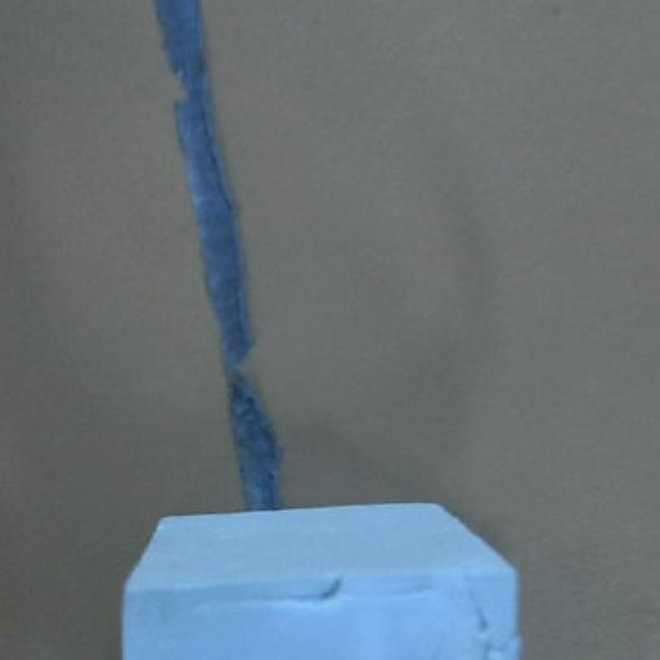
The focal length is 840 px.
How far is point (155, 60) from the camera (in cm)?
18.5
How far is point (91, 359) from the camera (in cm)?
18.3
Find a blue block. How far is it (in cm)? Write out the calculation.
Pixel: (305, 633)
Edges: (123, 632), (514, 632)
Size in pixels = 514 - 123 = 391 px
Actual size ≈ 5.7 cm
Distance from the camera = focal length × actual size / size in pixels = 840 × 5.7 / 391 = 12.2 cm
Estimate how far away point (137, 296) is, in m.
0.184
